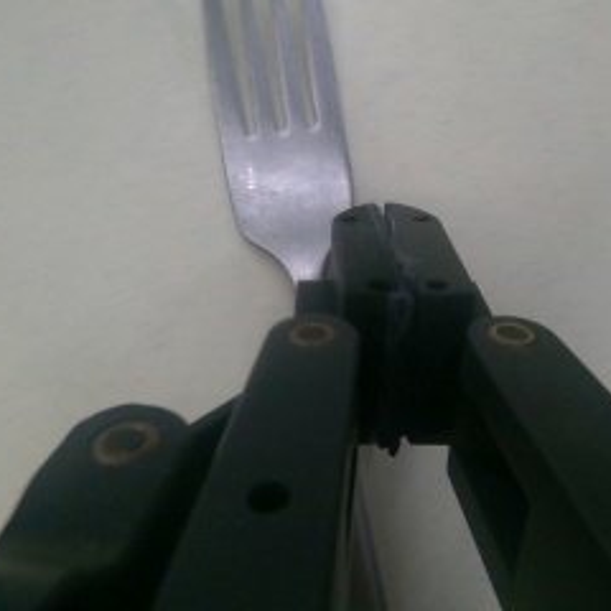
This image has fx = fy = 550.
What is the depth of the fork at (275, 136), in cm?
10.6
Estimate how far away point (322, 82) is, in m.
0.105
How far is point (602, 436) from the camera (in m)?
0.060
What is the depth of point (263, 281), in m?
0.106
